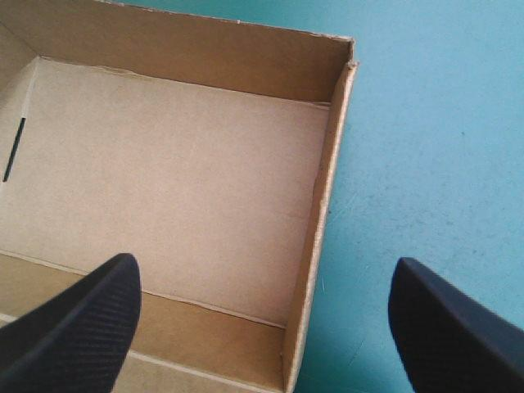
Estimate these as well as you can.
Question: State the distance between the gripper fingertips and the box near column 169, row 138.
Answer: 237 mm

